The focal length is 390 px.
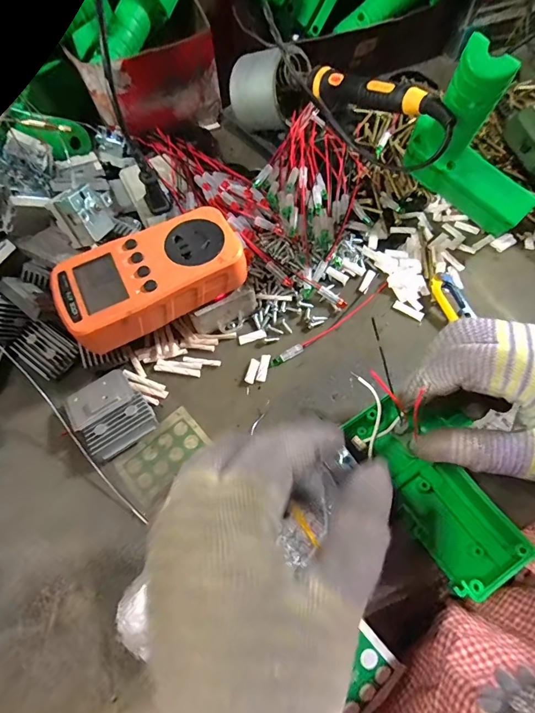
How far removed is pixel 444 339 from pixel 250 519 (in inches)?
5.87

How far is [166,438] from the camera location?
282 mm

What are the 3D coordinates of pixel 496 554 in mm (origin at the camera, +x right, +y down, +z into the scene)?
(134, 116, 231)

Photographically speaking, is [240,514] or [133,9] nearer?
[240,514]

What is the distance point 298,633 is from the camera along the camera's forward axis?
0.126m

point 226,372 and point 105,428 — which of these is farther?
point 226,372

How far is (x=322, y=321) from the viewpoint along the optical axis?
0.321 metres

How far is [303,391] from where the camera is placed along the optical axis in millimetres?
295

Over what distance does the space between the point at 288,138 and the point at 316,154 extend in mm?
32

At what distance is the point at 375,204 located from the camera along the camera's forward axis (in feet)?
1.184

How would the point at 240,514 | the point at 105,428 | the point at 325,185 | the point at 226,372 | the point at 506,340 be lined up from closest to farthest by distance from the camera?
the point at 240,514 < the point at 506,340 < the point at 105,428 < the point at 226,372 < the point at 325,185

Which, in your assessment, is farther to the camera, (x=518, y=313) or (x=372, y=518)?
(x=518, y=313)

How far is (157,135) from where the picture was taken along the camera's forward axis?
39.5 centimetres

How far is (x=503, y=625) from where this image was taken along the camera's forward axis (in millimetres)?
224

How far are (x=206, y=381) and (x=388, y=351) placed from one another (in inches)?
5.65

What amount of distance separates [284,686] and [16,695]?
188 mm

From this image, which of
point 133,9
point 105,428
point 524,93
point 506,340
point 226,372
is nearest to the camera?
point 506,340

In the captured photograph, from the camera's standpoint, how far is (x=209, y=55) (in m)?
0.387

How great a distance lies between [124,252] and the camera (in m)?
0.275

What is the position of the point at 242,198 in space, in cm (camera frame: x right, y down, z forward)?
(-2.1, -13.7, 34.2)

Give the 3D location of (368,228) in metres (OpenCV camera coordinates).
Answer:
(0.092, -0.116, 0.358)

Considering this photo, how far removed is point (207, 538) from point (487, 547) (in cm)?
18.7

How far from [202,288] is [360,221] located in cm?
17.1
